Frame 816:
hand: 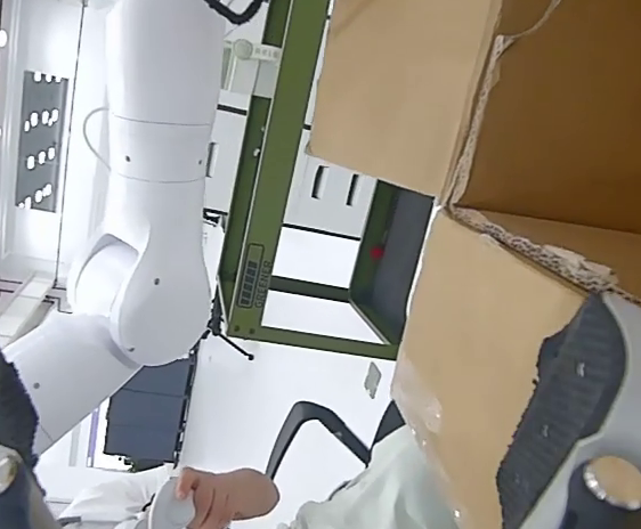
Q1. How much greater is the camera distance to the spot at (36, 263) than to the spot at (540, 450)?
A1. Around 6592 millimetres deeper.

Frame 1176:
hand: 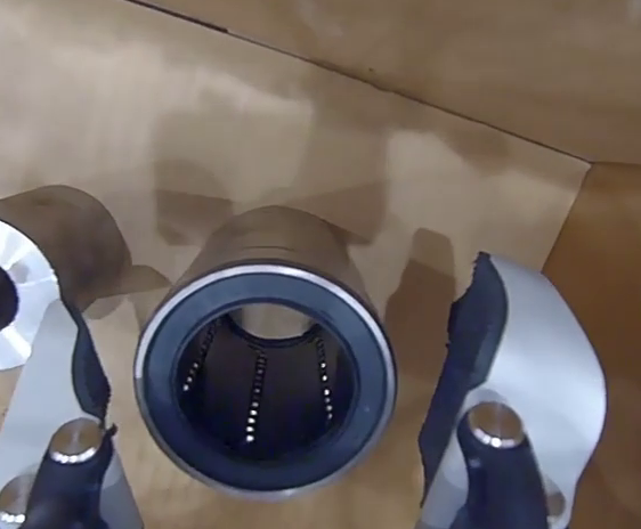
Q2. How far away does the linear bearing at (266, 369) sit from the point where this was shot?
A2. Around 140 millimetres.

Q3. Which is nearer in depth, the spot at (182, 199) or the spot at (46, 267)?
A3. Looks like the spot at (46, 267).

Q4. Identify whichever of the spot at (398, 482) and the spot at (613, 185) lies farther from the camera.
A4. I think the spot at (398, 482).

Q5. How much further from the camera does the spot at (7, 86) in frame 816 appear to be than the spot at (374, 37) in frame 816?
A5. It's 6037 millimetres farther away.

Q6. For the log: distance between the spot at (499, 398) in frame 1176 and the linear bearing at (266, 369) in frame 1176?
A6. About 71 millimetres.

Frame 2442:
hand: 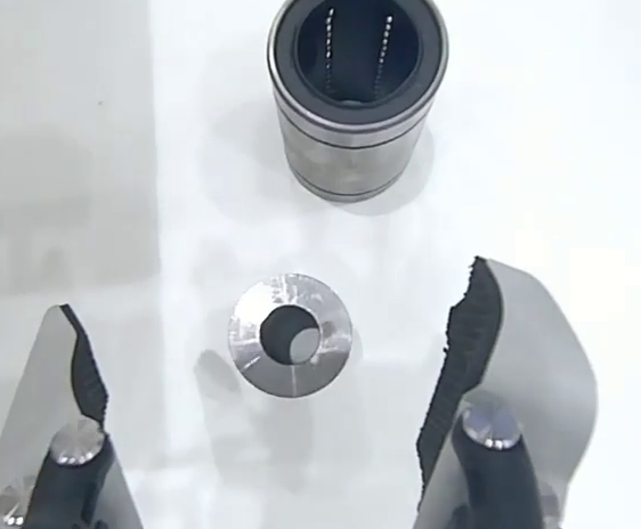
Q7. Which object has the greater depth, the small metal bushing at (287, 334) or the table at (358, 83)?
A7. The table lies farther out.

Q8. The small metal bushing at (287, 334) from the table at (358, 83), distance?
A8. Around 104 millimetres.

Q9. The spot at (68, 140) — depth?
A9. I'd say 228 millimetres.

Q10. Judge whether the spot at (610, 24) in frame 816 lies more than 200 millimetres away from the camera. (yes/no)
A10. yes

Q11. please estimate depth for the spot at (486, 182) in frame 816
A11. Somewhere near 296 millimetres.

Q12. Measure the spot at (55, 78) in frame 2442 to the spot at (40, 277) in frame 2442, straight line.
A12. About 87 millimetres, straight-line.

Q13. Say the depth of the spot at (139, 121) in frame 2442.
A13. Roughly 228 millimetres from the viewpoint.

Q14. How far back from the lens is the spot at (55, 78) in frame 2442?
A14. Maybe 233 millimetres.

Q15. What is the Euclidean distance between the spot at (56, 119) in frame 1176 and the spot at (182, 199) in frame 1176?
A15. About 41 millimetres, straight-line.

